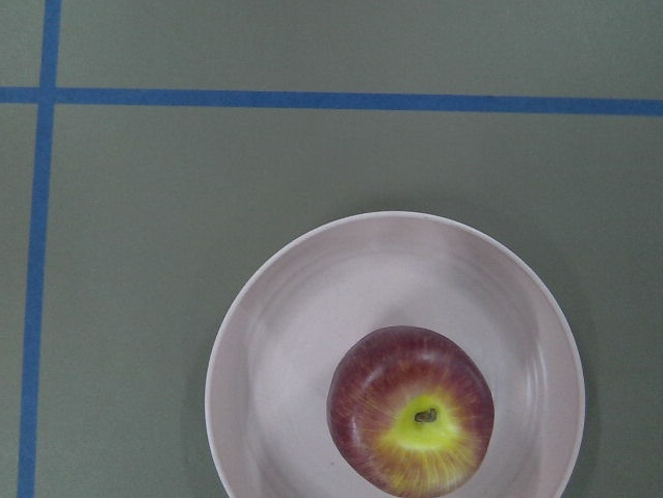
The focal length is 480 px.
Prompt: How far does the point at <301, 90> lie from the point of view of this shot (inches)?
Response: About 12 inches

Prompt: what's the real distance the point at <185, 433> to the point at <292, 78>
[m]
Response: About 0.22 metres

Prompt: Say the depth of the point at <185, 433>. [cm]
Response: About 28 centimetres

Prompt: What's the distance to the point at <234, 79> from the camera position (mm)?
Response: About 293 millimetres

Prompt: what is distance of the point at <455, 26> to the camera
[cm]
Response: About 29 centimetres

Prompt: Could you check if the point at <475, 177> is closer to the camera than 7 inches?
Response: Nope

